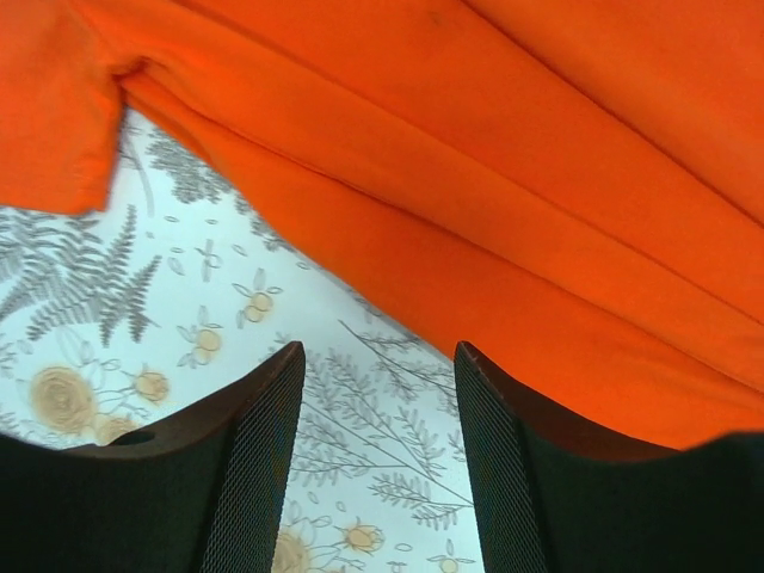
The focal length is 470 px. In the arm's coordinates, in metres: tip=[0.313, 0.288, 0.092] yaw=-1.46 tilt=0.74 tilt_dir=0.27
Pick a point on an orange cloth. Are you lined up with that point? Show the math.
Orange cloth: at (529, 173)
Going straight down, the gripper lands at: (400, 314)
Gap right in the image ≈ 0.055 m
Gap up in the image ≈ 0.062 m
Image right, in the arm's axes = (cos(yaw), sin(yaw)) = (cos(-1.46), sin(-1.46)) = (0.111, -0.994)
Image up, in the arm's axes = (-sin(yaw), cos(yaw)) = (0.994, 0.111)
Move = gap right * image right + gap up * image up = 0.055 * (0.111, -0.994) + 0.062 * (0.994, 0.111) = (0.068, -0.048) m
Target = tip + move = (0.313, 0.288) + (0.068, -0.048) = (0.381, 0.240) m
Length of the move = sqrt(0.068^2 + (-0.048)^2) = 0.083 m
Lined up (within 0.02 m)? 0.083 >= 0.02, so no
